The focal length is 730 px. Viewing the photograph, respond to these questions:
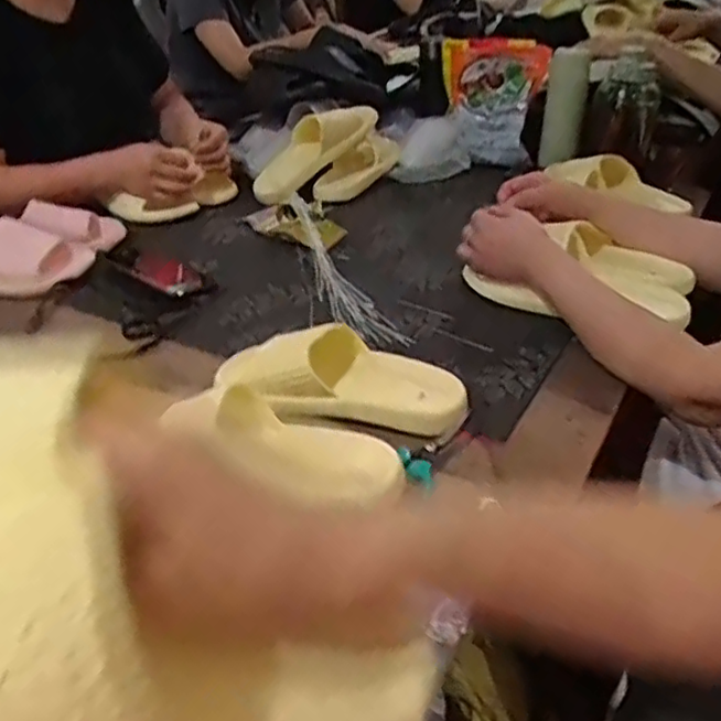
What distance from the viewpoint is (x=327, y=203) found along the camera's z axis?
1221mm

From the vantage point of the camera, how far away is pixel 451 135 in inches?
53.50

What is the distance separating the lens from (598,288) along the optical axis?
795mm

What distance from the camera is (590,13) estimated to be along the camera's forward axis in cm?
175.2

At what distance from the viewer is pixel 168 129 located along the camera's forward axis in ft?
4.660

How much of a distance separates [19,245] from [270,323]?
1.290 ft

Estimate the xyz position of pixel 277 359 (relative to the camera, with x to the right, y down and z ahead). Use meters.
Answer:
(-0.081, -0.001, 0.712)

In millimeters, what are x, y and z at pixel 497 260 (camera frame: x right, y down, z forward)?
(162, -118, 868)

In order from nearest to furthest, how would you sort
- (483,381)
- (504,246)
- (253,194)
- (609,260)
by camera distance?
1. (483,381)
2. (504,246)
3. (609,260)
4. (253,194)

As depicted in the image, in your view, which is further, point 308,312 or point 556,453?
point 308,312

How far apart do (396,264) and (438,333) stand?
23.7cm

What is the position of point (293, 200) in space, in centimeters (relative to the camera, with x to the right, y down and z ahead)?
(-10.5, -25.1, 115.2)

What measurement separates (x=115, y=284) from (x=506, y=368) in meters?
0.513

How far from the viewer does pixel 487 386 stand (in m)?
0.740

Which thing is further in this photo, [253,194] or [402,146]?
[402,146]

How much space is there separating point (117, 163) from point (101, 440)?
0.990m

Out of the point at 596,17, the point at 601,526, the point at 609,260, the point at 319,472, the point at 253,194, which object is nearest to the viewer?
the point at 601,526

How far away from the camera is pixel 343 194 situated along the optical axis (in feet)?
3.989

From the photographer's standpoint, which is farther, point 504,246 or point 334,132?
point 334,132

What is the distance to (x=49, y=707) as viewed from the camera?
0.624 ft

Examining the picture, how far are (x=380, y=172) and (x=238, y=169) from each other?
30.5 cm

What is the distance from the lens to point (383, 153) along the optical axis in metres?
1.315

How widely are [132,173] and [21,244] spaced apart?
22.8cm
